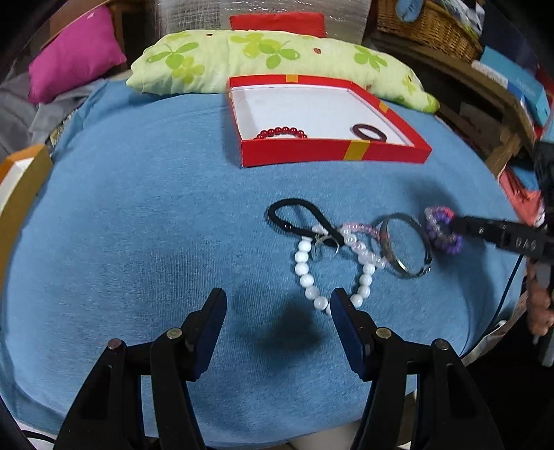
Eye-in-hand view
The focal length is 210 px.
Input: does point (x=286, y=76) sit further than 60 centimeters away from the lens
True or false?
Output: false
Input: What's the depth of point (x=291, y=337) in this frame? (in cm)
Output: 13 centimeters
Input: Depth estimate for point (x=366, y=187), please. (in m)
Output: 0.20 meters
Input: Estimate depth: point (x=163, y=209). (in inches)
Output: 7 inches
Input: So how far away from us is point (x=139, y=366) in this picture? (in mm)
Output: 59 millimeters
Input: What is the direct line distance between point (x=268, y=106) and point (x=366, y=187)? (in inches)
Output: 8 inches
